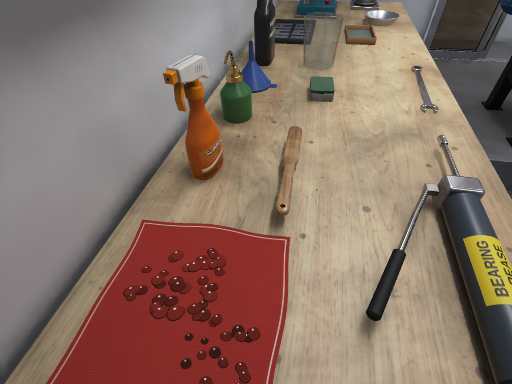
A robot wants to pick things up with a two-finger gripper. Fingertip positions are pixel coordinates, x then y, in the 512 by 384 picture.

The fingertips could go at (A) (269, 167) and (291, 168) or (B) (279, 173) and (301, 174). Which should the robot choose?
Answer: B

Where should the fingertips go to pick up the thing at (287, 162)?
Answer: [[277, 172], [301, 174]]

